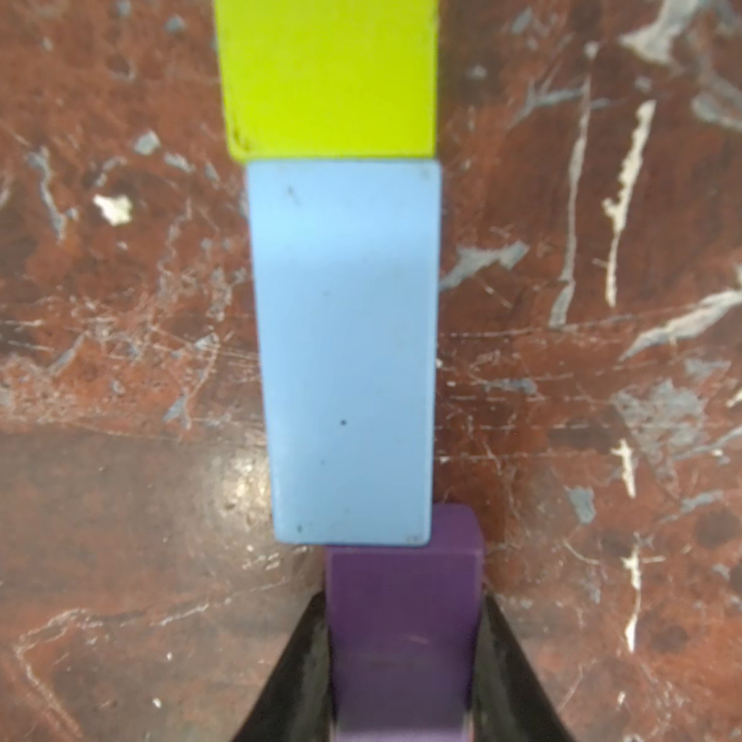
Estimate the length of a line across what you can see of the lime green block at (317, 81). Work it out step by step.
Actual span ≈ 3.0 cm
Edge pixels: (221, 81), (436, 81)
Apparent span = 436 − 221 = 215 px
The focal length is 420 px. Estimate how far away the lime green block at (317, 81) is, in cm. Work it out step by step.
Distance from the camera = focal length × actual span ÷ apparent span = 420 × 3.0 ÷ 215 = 5.9 cm
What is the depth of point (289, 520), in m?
0.075
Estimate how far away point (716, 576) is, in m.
0.094
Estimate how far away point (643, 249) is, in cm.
7.6
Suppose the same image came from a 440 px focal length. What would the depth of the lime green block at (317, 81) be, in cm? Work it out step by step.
Distance from the camera = focal length × actual span ÷ apparent span = 440 × 3.0 ÷ 215 = 6.1 cm
